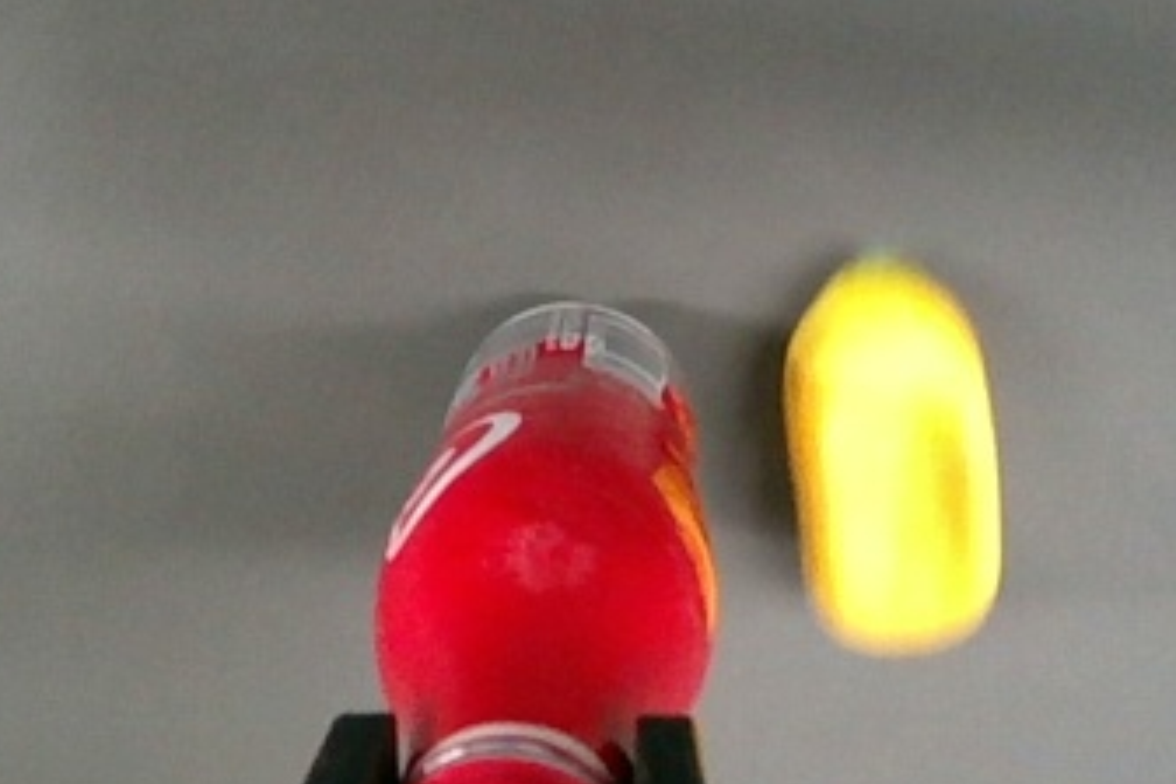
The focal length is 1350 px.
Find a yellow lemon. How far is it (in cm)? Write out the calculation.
Pixel: (897, 460)
Edges: (871, 256), (915, 653)
Apparent size = √((915 - 871)² + (653 - 256)²) = 399 px
Actual size ≈ 8.7 cm
Distance from the camera = focal length · actual size / apparent size = 1350 · 8.7 / 399 = 29.4 cm
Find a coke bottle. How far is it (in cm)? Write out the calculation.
Pixel: (537, 579)
Edges: (380, 681), (702, 691)
Apparent size = √((702 - 380)² + (691 - 681)²) = 322 px
Actual size ≈ 4.3 cm
Distance from the camera = focal length · actual size / apparent size = 1350 · 4.3 / 322 = 18.0 cm
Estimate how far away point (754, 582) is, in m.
0.333
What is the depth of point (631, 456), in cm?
20.4
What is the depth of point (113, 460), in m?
0.332
